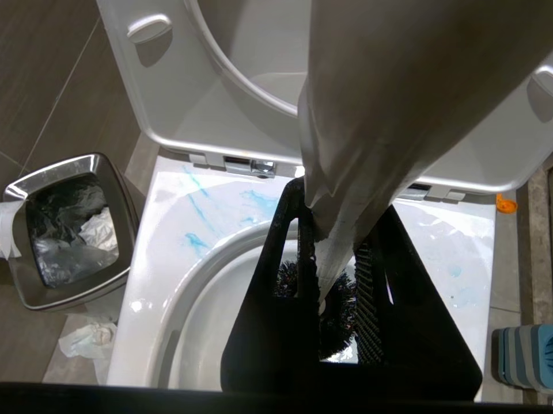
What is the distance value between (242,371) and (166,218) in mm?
376

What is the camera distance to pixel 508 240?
0.810m

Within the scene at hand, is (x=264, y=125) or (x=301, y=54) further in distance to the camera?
(x=264, y=125)

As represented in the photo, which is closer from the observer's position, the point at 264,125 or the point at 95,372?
the point at 264,125

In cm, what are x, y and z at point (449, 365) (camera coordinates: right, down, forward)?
(3.2, 3.0, 6.7)

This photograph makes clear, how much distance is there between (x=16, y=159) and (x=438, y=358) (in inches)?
28.03

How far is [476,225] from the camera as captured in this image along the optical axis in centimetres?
40.9

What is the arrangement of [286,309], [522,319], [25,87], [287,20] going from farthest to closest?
[522,319] > [25,87] > [287,20] > [286,309]

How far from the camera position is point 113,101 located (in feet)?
2.699

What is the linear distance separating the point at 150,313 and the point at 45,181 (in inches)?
13.32

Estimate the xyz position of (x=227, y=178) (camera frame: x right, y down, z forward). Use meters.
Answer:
(-0.056, -0.033, 0.438)

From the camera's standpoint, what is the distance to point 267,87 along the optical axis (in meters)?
0.321

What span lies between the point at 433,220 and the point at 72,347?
2.421 feet

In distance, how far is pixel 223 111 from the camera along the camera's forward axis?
35.3 centimetres

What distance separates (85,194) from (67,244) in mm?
90

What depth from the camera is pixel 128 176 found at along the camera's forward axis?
2.984 ft

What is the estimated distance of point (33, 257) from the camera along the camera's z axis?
0.550 meters

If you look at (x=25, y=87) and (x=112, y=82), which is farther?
(x=112, y=82)

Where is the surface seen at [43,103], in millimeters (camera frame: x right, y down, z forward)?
(-394, -176, 645)

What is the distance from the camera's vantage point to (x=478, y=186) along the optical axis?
380 mm

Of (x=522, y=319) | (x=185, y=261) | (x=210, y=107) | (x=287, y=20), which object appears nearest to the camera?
(x=287, y=20)

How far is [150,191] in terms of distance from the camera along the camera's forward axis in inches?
17.22

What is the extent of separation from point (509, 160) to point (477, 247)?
0.110 metres
